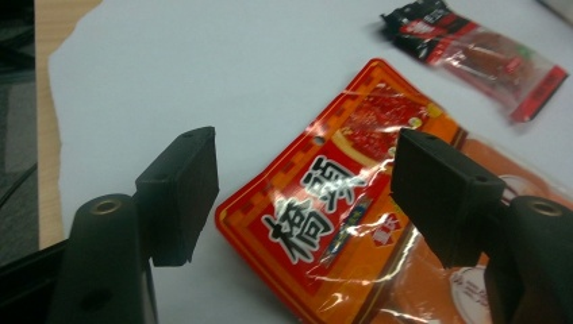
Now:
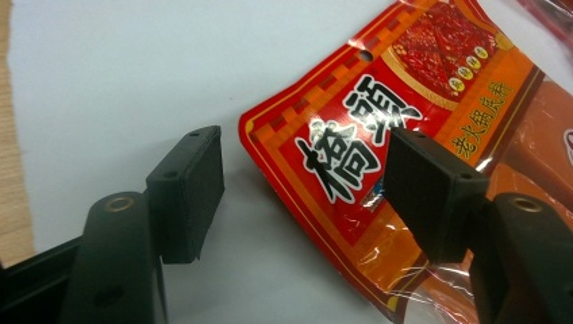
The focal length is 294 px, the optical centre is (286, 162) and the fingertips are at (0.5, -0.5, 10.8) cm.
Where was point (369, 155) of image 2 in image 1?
[323, 222]
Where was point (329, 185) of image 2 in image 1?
[292, 249]
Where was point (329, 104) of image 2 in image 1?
[289, 185]
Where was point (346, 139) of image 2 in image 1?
[304, 211]
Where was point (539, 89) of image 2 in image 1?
[463, 147]
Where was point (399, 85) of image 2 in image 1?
[346, 160]
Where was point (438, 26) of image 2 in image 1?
[378, 106]
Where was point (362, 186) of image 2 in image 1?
[319, 247]
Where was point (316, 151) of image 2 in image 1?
[281, 224]
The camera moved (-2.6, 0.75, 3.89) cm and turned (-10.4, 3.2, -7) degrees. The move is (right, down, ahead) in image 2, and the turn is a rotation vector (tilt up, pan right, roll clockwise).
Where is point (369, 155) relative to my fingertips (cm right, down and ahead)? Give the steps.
In image 1: (323, 222)
Lens distortion: small
With the camera's turn undone = (323, 222) rotated by (10.4, -3.2, 7) degrees = (302, 171)
Disparity in x = 302 − 369 = -67 px
Pixels from centre = 302 − 286 = 16 px
Depth = (focal length × move right − pixels from centre × move ahead) ÷ disparity = (294 × (-2.6) − 16 × 3.89) ÷ (-67) = (-764.4 − 62.24) ÷ (-67) = -826.64 ÷ (-67) = 12.3 cm
Right of the camera = (x − centre x) × depth ÷ focal length = (369 − 286) × 12.3 ÷ 294 = 3.5 cm
Down from the camera = (y − centre y) × depth ÷ focal length = (155 − 162) × 12.3 ÷ 294 = -0.3 cm
From the fingertips = (right, down, depth) − fingertips = (3.5, -0.3, 12.3) − (0.5, -0.5, 10.8) = (3.0, 0.2, 1.5) cm
Between the fingers? maybe
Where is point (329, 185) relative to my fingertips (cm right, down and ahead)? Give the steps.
In image 1: (292, 249)
Lens distortion: small
With the camera's turn undone = (292, 249) rotated by (10.4, -3.2, 7) degrees = (269, 193)
Disparity in x = 269 − 329 = -60 px
Pixels from centre = 269 − 286 = -17 px
Depth = (focal length × move right − pixels from centre × move ahead) ÷ disparity = (294 × (-2.6) − (-17) × 3.89) ÷ (-60) = (-764.4 − (-66.13)) ÷ (-60) = -698.27 ÷ (-60) = 11.6 cm
Right of the camera = (x − centre x) × depth ÷ focal length = (329 − 286) × 11.6 ÷ 294 = 1.7 cm
Down from the camera = (y − centre y) × depth ÷ focal length = (185 − 162) × 11.6 ÷ 294 = 0.9 cm
From the fingertips = (right, down, depth) − fingertips = (1.7, 0.9, 11.6) − (0.5, -0.5, 10.8) = (1.2, 1.4, 0.8) cm
Between the fingers? maybe
